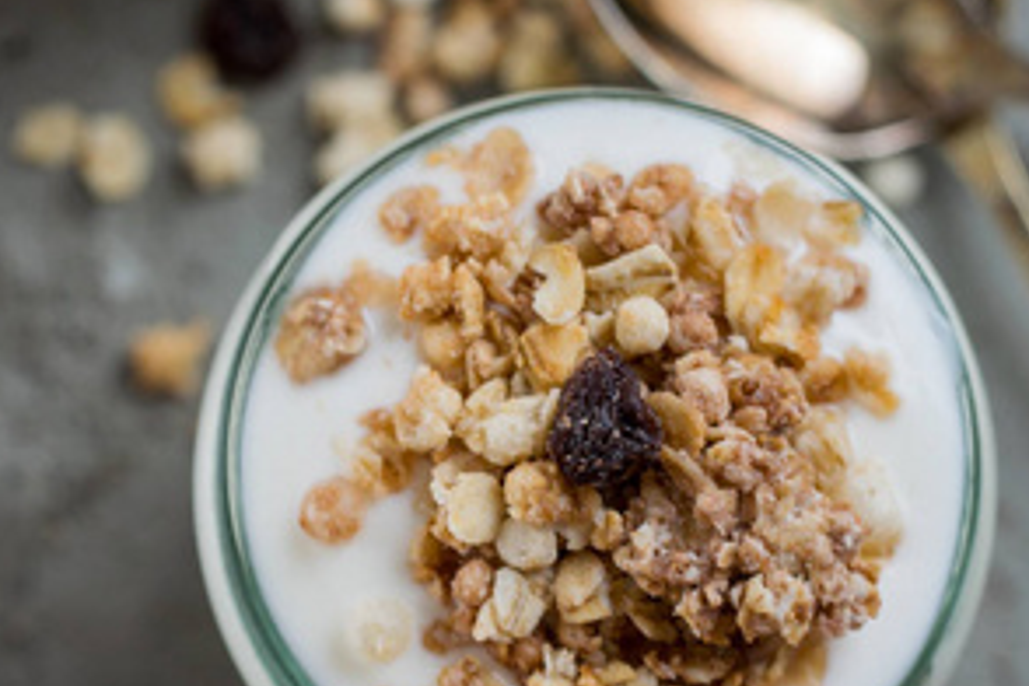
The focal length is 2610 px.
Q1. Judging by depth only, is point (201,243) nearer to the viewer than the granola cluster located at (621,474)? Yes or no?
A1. no

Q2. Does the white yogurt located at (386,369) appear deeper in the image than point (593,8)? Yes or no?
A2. no

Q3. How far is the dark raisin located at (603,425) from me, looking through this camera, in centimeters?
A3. 23.1 cm

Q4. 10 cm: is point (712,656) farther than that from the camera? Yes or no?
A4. yes

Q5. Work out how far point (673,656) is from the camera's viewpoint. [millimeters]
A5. 236 mm

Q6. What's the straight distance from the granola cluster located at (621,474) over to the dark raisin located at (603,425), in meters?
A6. 0.006 m

